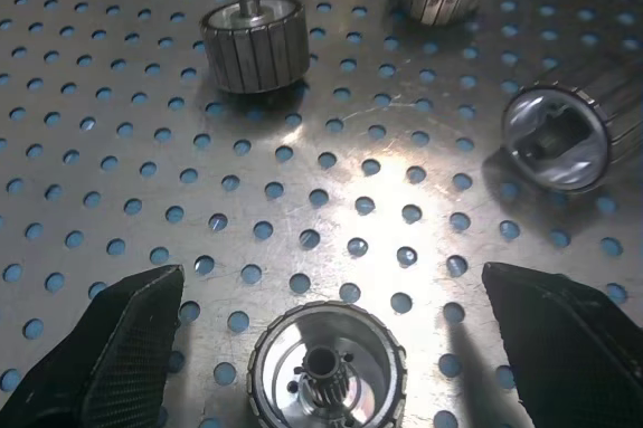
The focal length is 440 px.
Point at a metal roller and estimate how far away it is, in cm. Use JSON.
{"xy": [254, 36], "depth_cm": 14.1}
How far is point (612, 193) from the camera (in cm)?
13.7
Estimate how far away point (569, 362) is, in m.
0.073
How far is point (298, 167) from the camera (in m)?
0.147
